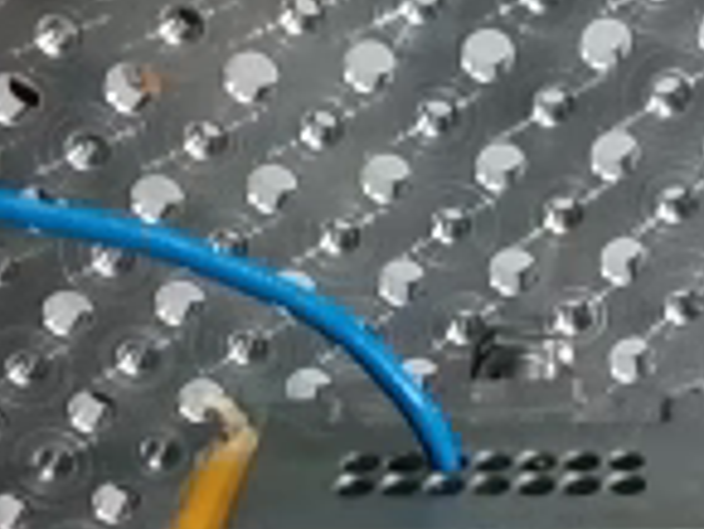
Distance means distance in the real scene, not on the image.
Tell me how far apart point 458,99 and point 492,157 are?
0.012 metres

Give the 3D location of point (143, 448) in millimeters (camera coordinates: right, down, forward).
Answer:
(-39, 35, 282)

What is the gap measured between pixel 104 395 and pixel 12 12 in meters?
0.072

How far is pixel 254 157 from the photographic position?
0.842ft

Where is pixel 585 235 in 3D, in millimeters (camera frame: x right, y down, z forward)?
(41, -5, 256)

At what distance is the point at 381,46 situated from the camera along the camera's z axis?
0.808 feet

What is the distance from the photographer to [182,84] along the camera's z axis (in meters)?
0.253

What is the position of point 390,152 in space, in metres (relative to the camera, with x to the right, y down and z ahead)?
(0.007, -0.019, 0.253)

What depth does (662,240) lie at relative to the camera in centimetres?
25.4

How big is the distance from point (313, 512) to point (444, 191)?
0.131 meters

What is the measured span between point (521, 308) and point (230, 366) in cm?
5.5

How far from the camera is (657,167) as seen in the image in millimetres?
249

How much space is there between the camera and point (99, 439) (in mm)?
282

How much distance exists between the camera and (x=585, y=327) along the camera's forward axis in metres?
0.262

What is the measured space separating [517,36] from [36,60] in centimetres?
8.0

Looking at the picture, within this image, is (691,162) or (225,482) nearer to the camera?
(225,482)

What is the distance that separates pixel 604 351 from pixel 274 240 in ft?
0.207

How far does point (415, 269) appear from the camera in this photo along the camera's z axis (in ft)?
0.859

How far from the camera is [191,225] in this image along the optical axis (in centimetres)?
26.3
